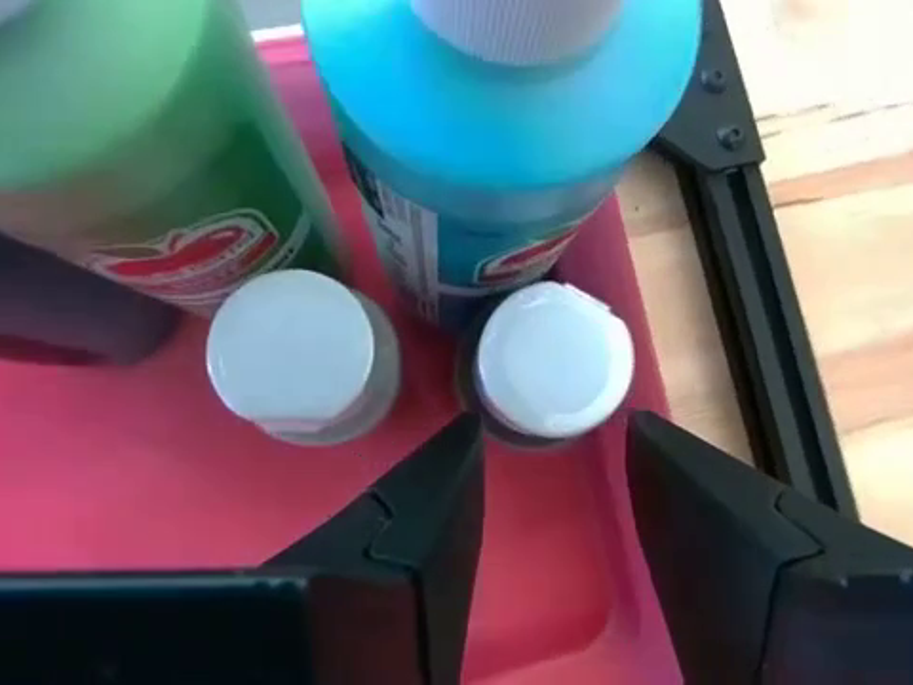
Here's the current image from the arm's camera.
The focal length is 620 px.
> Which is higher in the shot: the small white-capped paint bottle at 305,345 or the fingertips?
the small white-capped paint bottle at 305,345
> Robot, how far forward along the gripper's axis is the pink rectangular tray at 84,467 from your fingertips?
63 millimetres
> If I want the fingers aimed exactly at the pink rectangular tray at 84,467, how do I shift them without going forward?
left by 139 millimetres, down by 46 millimetres
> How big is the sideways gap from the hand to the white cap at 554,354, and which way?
left by 3 millimetres
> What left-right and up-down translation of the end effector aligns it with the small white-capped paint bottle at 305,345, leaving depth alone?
left by 44 millimetres, up by 19 millimetres
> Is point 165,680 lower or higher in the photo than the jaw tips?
lower
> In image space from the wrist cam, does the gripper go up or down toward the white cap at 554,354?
up
